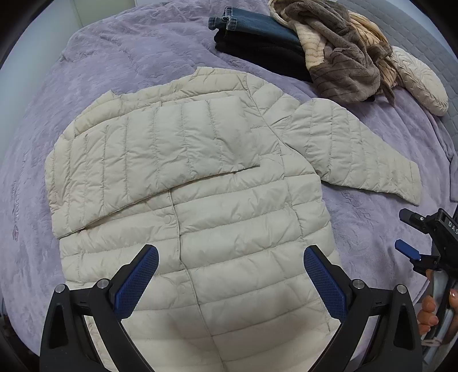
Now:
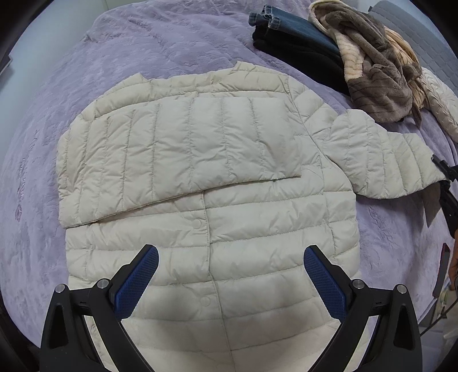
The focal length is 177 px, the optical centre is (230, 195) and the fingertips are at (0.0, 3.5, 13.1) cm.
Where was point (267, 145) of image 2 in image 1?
[224, 141]
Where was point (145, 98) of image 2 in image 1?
[117, 113]
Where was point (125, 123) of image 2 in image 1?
[100, 138]
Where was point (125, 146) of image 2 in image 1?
[102, 158]
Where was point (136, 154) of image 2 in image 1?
[112, 164]
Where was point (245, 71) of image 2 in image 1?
[204, 75]
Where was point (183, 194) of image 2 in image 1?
[153, 194]
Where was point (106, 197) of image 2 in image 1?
[90, 205]
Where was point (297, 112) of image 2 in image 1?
[256, 106]
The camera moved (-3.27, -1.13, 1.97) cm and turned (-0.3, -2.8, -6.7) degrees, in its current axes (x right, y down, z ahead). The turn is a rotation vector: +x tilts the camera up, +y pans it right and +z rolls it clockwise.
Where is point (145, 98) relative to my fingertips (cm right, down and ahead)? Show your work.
Match in image 1: (117, 113)
Lens distortion: too large to triangulate
Depth ≈ 21.9 cm
Right of the camera ≈ -13.0 cm
Down from the camera ≈ -14.9 cm
Offset = (right, down, depth) − fingertips = (-13.0, -14.9, 21.9) − (0.0, 3.5, 13.1) = (-13.0, -18.4, 8.8) cm
Between the fingers? no
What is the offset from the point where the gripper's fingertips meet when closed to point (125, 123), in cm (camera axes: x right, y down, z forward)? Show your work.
Match in image 1: (100, 138)
Lens distortion: too large to triangulate
Depth ≈ 19.9 cm
Right of the camera ≈ -14.6 cm
Down from the camera ≈ -10.0 cm
Offset = (right, down, depth) − fingertips = (-14.6, -10.0, 19.9) − (0.0, 3.5, 13.1) = (-14.6, -13.5, 6.8) cm
Between the fingers? no
